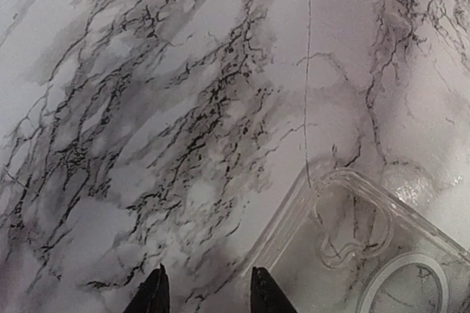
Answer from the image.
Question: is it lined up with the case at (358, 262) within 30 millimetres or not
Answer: Nope.

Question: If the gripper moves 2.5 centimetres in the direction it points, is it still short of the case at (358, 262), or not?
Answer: Nope.

